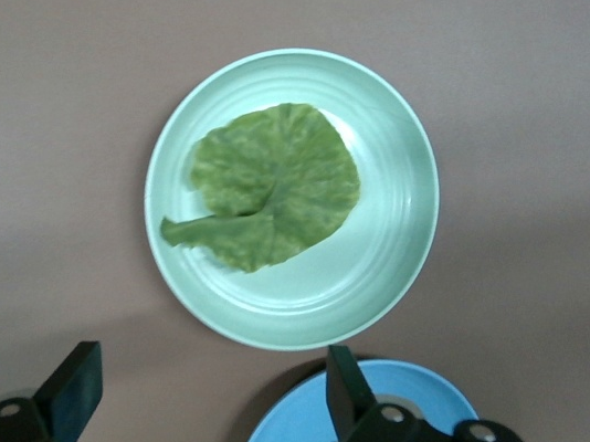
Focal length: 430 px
The sideways correction needed to align the end effector with the crinkled green lettuce seen at (272,185) is 3.1 centimeters right.
The approach depth from the fingertips to the bare blue plate seen at (326,434) is about 14.4 centimeters.
For the jaws to reach the mint green plate seen at (404,214), they need to travel 12.8 centimeters right, 4.4 centimeters up and 14.7 centimeters forward.
In my own camera frame, to point at the bare blue plate seen at (326,434) I have to go down.
The fingertips would come level with the crinkled green lettuce seen at (272,185) after a forward move of 13.2 centimeters.
Relative to the jaws, the side-to-side position of the bare blue plate seen at (326,434) is 7.4 centimeters right.
